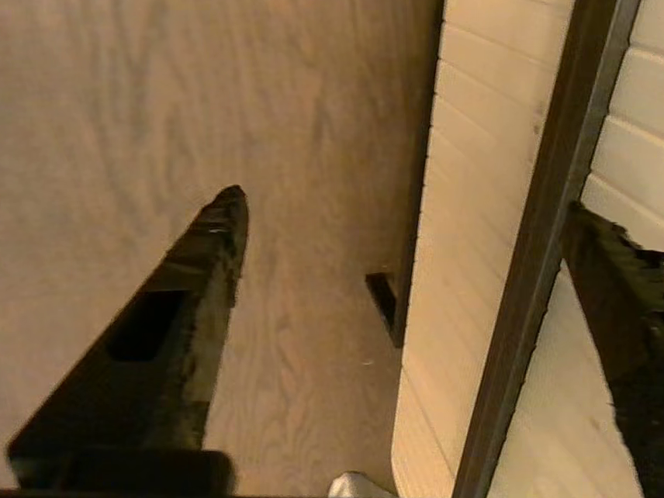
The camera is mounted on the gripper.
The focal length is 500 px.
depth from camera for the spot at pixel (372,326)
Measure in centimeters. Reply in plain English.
From where the picture was taken, the spot at pixel (372,326) is about 56.3 centimeters away.
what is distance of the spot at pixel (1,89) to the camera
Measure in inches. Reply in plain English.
The spot at pixel (1,89) lies at roughly 14.1 inches from the camera.
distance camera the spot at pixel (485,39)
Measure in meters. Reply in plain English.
Measured from the camera, the spot at pixel (485,39) is 0.234 meters away.
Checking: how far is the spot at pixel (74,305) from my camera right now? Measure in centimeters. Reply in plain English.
The spot at pixel (74,305) lies at roughly 46.2 centimeters from the camera.
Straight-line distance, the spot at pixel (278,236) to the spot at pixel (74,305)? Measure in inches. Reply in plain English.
Straight-line distance, the spot at pixel (278,236) to the spot at pixel (74,305): 7.5 inches.
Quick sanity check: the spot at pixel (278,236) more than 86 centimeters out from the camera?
no
